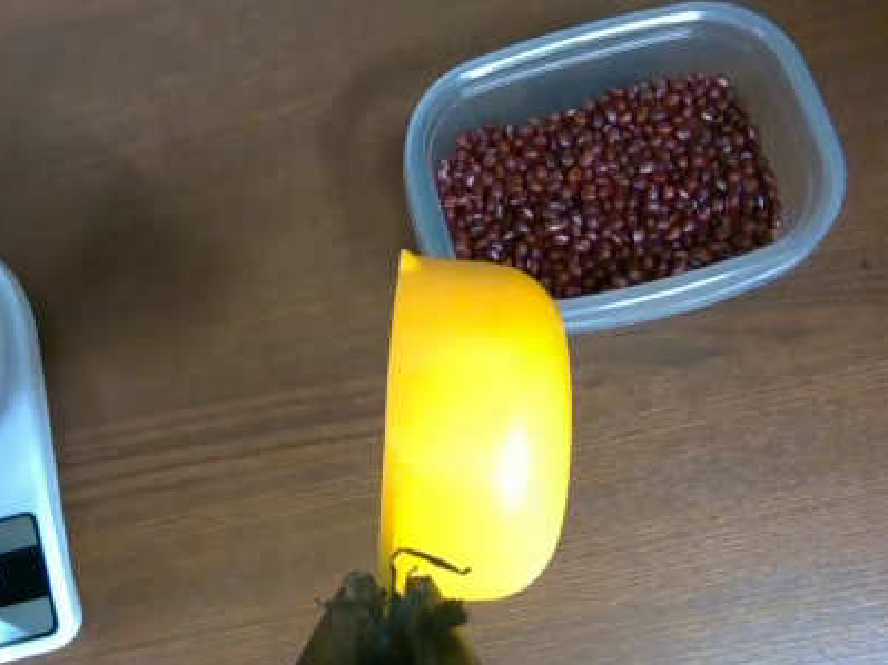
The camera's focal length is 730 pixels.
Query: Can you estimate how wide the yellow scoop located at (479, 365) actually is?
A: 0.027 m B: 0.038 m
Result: A
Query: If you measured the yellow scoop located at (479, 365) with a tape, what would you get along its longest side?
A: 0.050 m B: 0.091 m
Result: A
